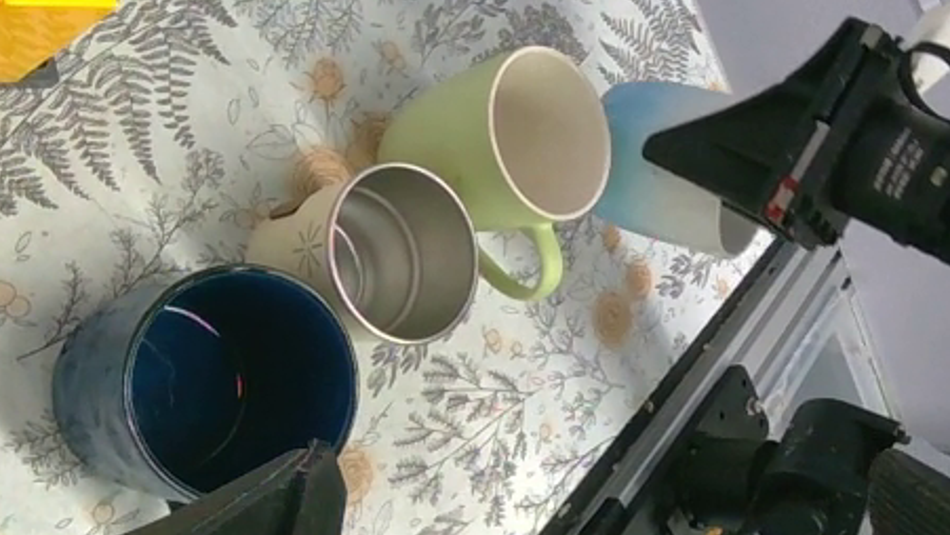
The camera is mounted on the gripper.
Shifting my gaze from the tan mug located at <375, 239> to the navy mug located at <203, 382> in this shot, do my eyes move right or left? left
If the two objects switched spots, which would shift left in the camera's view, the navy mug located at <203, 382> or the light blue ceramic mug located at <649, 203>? the light blue ceramic mug
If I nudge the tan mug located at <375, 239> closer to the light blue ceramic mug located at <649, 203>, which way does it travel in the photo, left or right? right
